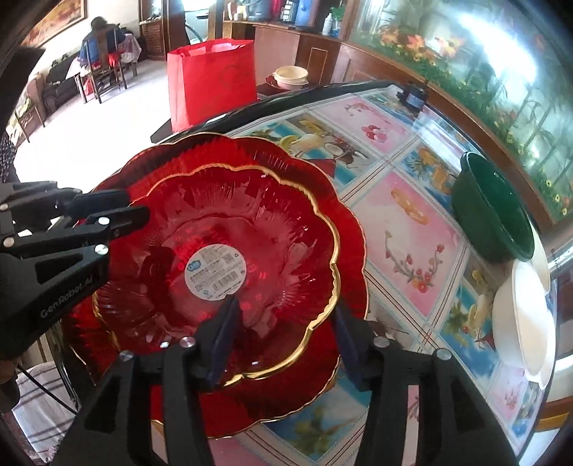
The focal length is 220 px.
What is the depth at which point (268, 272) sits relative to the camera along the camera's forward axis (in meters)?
0.149

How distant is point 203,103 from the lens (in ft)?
1.470

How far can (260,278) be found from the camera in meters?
0.148

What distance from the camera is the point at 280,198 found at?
0.506 ft

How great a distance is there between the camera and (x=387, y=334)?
0.481 feet

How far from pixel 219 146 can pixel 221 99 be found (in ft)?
1.432

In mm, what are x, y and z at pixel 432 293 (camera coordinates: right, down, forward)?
(137, 47, 168)

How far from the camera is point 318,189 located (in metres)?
0.148

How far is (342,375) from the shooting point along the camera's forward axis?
0.425 ft

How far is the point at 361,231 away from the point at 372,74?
4.289 feet

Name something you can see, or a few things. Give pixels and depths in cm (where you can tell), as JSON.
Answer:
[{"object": "smaller plate", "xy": [250, 200], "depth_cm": 16.1}, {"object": "larger plate", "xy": [215, 151], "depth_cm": 15.8}, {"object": "dark green basin", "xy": [495, 208]}]

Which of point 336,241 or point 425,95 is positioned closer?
point 336,241

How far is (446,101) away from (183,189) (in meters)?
1.252

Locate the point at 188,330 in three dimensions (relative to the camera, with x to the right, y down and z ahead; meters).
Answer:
(-0.062, 0.057, 0.126)

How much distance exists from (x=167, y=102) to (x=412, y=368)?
221.2 cm

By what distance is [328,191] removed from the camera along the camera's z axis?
14.6 centimetres

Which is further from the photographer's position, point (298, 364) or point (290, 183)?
point (290, 183)

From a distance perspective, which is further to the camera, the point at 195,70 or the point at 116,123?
the point at 116,123
